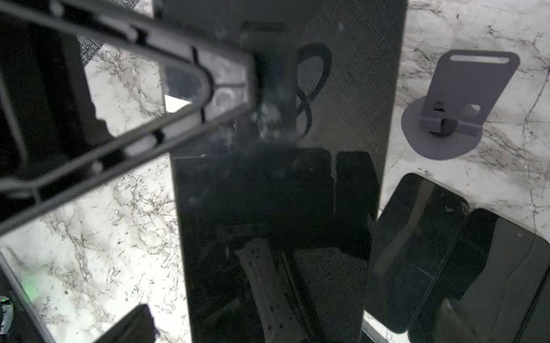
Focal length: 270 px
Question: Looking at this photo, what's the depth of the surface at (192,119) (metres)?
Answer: 0.077 metres

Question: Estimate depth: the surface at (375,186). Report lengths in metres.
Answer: 0.083 metres

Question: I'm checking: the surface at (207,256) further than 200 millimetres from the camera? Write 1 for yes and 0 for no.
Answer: 0

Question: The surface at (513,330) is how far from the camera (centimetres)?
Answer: 23.2 centimetres

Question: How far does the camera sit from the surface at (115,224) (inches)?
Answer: 16.3 inches

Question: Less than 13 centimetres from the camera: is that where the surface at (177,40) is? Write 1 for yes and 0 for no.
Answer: 1

